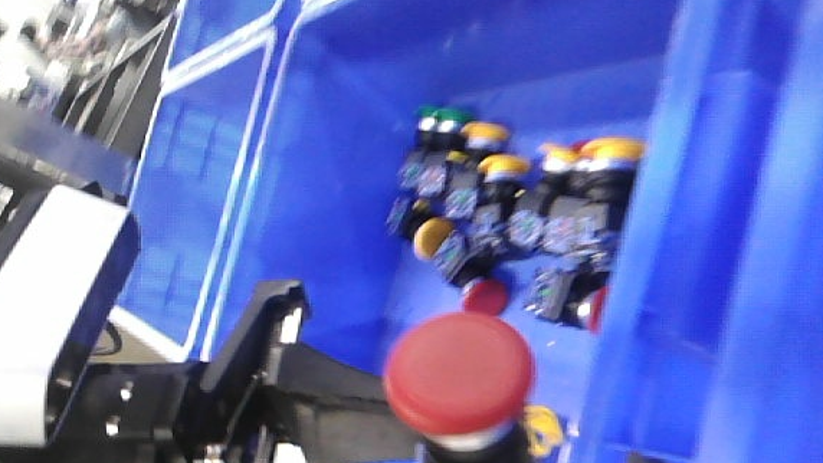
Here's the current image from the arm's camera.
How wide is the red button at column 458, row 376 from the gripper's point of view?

0.036 m

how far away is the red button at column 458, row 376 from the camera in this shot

0.168 m

